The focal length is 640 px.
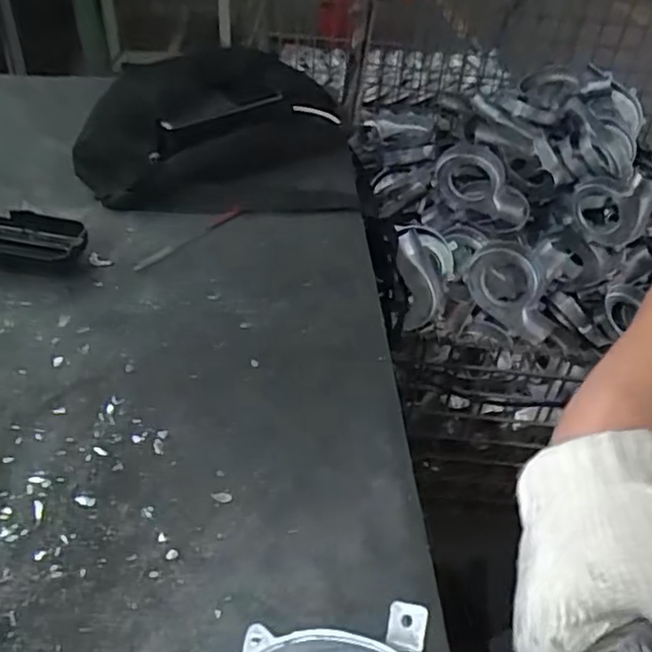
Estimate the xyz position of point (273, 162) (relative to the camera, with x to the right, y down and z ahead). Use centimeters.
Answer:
(-4.9, -15.3, 60.3)

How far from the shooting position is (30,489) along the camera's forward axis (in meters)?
0.349

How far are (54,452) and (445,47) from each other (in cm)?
214.3

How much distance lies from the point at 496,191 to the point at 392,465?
3.257 ft

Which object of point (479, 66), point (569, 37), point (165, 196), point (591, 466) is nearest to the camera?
point (591, 466)

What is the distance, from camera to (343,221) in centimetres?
56.6

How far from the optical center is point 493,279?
119.0cm

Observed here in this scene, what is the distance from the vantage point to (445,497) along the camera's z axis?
107.0cm

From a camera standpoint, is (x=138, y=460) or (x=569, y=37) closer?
(x=138, y=460)

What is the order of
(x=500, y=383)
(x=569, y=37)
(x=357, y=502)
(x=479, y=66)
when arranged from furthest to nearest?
(x=479, y=66) → (x=569, y=37) → (x=500, y=383) → (x=357, y=502)

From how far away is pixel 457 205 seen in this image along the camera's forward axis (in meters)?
1.255

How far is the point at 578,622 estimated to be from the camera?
23.0 cm

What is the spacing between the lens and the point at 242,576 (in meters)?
0.323

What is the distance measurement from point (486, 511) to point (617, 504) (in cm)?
90.1

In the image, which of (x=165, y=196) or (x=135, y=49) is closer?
(x=165, y=196)

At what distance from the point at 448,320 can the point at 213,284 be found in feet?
2.256

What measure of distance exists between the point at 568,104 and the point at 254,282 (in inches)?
43.29

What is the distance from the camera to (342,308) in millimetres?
484

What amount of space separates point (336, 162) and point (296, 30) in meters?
1.648

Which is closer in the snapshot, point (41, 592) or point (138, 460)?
point (41, 592)

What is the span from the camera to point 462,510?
43.07 inches

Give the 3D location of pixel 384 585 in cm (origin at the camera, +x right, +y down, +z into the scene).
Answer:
(2.9, 13.0, 32.3)

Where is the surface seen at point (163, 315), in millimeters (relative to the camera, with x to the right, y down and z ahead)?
(-116, -7, 461)
